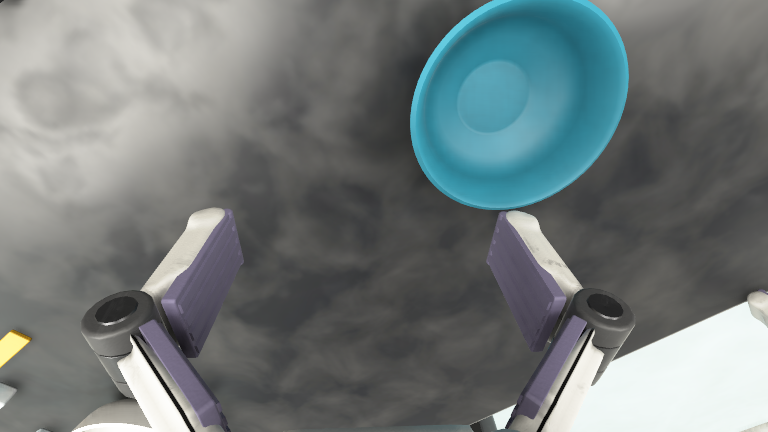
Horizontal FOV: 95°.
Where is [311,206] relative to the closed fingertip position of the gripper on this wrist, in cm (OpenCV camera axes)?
(-3.6, -1.3, 6.8)

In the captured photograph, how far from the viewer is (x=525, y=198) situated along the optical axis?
16.5 cm

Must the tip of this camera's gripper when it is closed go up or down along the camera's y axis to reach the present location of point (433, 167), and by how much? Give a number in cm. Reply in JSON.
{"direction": "up", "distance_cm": 2.9}

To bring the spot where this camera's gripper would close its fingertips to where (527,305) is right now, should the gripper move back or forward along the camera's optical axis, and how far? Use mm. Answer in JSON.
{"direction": "back", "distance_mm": 25}

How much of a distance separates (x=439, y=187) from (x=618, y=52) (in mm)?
84

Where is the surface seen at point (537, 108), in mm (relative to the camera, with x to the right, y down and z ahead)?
(75, -52, 172)

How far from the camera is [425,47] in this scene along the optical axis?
164 mm

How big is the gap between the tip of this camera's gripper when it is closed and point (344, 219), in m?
0.076

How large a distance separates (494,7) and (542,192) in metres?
0.082

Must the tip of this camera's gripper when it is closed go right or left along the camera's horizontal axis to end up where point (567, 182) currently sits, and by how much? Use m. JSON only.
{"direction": "right", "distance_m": 0.089}

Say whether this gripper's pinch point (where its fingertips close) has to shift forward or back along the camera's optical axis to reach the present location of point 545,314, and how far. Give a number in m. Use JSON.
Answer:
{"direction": "back", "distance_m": 0.035}

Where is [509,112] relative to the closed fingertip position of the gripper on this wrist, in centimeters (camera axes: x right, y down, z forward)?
(6.8, -5.8, 3.9)

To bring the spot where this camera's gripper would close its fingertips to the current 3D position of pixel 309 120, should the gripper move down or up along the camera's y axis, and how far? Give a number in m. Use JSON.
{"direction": "up", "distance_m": 0.055}

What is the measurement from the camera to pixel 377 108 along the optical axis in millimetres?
177

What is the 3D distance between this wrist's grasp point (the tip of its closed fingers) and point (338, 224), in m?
0.078

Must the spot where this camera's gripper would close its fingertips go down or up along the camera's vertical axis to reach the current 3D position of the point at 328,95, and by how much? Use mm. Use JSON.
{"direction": "up", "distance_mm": 66}

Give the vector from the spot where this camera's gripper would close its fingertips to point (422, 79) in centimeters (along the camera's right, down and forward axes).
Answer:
(2.1, -5.9, -0.2)

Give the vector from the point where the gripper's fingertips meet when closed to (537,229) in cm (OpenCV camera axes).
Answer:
(5.9, -0.3, -1.3)

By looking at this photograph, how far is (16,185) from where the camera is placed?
18.7 cm

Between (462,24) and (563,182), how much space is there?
0.083 m
